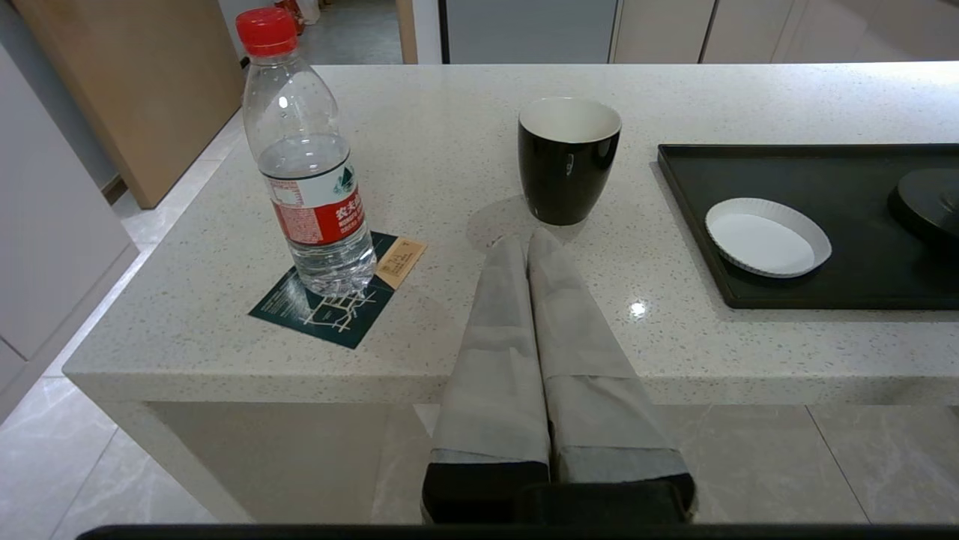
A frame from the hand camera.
Which one is more distant from the lens: the bottle located at (297, 145) or the mug located at (571, 126)?
A. the mug B. the bottle
=> A.
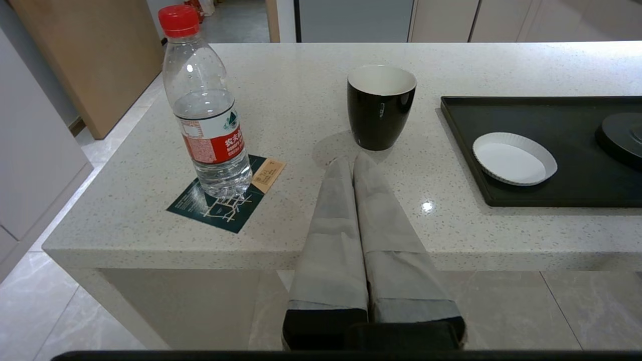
Which one is more distant from the lens: the mug located at (382, 85) or the bottle located at (199, 96)?
A. the bottle B. the mug
=> B.
